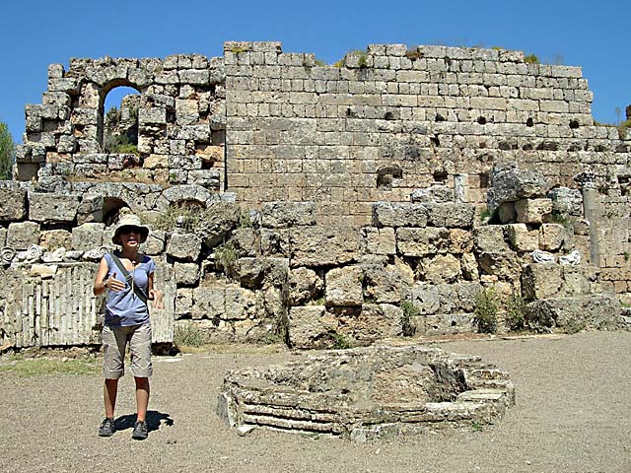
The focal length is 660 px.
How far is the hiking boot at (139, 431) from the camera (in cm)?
499.0
